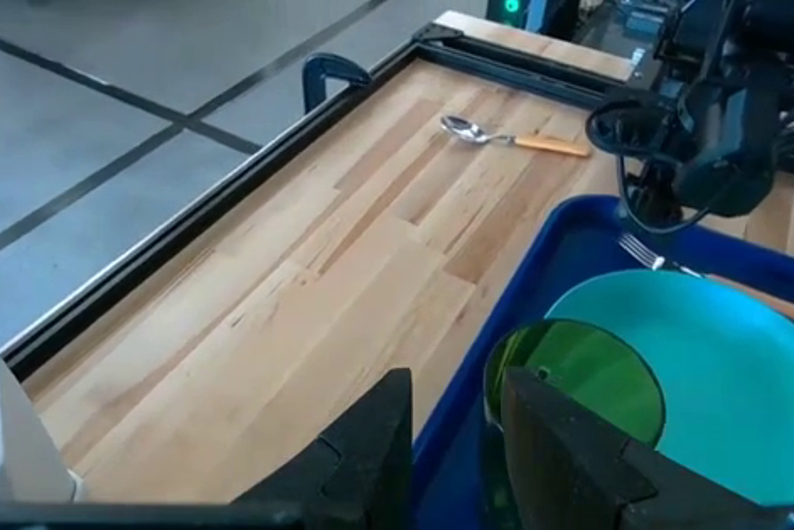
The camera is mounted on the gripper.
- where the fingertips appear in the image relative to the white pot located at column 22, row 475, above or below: above
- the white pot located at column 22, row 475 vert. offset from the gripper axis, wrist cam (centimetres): down: 13.5
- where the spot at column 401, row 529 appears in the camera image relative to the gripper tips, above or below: below
